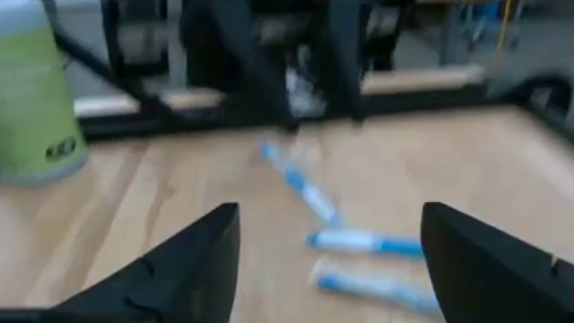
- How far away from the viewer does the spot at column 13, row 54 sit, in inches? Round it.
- The depth is 19 inches.
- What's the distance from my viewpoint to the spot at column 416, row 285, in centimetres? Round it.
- Looks like 36 centimetres.
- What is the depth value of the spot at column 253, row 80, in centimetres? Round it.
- 22 centimetres or so.
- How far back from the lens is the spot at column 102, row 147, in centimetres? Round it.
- 62 centimetres.
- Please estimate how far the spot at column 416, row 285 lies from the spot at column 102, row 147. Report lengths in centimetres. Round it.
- About 46 centimetres, straight-line.
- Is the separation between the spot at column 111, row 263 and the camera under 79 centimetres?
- Yes
